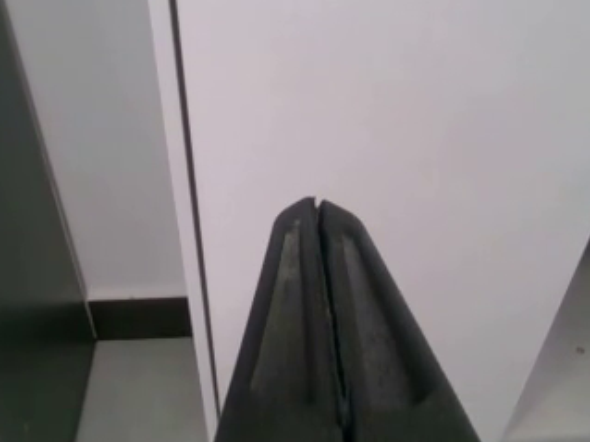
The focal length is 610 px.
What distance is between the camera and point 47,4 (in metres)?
0.521

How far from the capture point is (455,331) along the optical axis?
421 mm

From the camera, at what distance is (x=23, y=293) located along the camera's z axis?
52.6 cm

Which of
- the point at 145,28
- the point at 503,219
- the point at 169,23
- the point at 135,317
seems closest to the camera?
the point at 169,23

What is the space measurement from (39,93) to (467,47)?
1.396ft

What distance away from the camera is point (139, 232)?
681mm

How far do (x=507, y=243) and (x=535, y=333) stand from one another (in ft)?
0.304

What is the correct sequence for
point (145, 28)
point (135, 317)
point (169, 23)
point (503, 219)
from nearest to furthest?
point (169, 23), point (503, 219), point (145, 28), point (135, 317)

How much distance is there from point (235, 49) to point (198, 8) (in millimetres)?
25

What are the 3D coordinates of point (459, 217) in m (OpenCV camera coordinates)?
(0.093, -0.002, 0.357)

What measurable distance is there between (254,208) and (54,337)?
0.367 metres

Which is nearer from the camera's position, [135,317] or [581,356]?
[581,356]

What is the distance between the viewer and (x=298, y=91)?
0.300m

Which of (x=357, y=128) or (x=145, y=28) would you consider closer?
(x=357, y=128)

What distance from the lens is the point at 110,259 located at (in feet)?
2.273

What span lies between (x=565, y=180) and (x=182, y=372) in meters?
0.519

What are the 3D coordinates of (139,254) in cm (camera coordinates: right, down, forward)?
(-18.0, 3.8, 69.3)

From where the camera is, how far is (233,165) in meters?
0.324

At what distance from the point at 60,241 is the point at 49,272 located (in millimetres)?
45

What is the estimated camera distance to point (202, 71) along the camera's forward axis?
0.952ft

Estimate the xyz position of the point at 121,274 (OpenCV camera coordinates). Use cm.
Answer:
(-20.7, 6.4, 71.1)

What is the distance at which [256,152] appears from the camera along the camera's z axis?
0.321m

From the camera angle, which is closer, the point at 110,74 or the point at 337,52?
the point at 337,52
